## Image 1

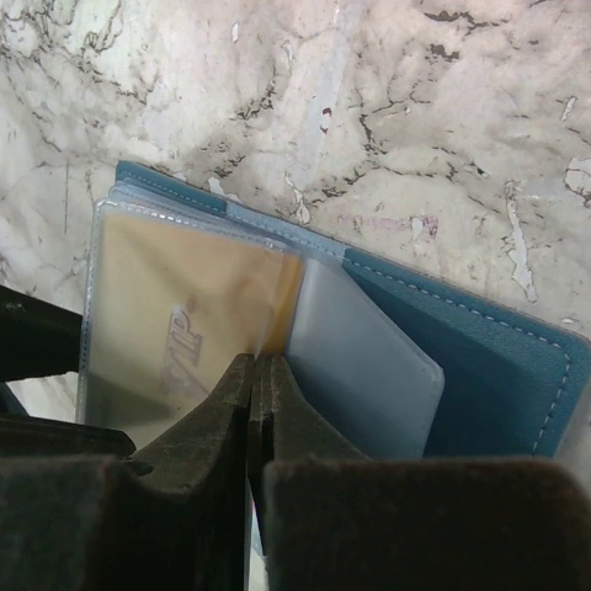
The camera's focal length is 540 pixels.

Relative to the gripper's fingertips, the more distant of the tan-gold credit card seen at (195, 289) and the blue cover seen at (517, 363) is the blue cover.
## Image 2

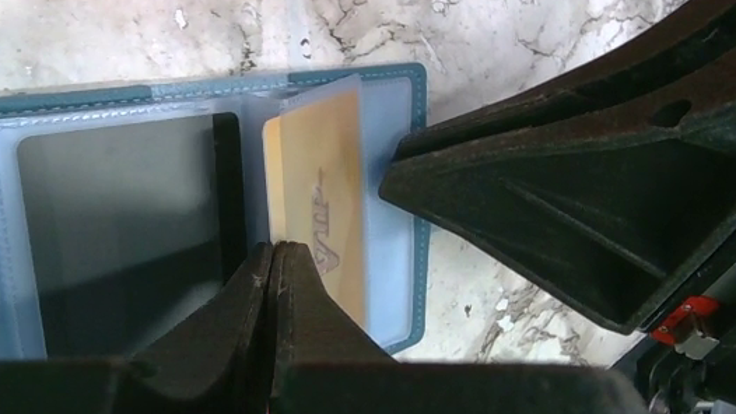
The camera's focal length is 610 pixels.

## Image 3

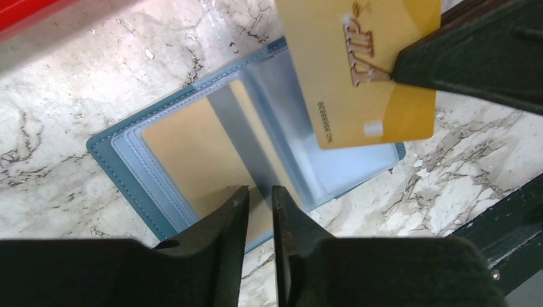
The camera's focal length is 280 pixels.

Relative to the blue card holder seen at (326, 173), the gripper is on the left.
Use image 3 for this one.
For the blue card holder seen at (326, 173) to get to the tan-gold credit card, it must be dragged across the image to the left.
